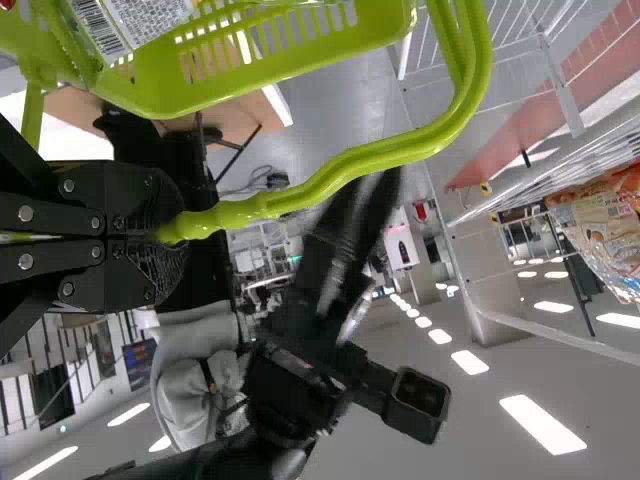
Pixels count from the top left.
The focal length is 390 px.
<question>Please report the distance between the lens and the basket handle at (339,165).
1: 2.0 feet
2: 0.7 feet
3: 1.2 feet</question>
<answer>2</answer>
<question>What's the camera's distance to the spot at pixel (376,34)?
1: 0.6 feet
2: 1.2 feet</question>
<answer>2</answer>
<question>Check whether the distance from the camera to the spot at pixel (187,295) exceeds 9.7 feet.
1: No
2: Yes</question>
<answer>1</answer>
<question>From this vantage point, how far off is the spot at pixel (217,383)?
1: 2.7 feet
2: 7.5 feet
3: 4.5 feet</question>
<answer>3</answer>
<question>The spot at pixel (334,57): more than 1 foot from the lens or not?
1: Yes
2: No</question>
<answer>1</answer>
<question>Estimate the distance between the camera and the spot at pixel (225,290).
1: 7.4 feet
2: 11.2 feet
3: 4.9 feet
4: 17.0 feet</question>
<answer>3</answer>
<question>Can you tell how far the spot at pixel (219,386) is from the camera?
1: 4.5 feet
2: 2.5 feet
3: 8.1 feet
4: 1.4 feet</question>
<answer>1</answer>
